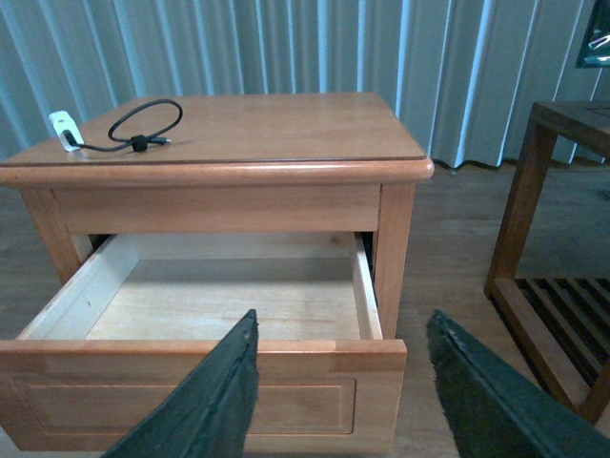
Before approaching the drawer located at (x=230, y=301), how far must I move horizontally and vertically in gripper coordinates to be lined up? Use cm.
It's 10.9 cm left and 25.8 cm down.
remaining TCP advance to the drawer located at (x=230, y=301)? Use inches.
Close to 12.3 in.
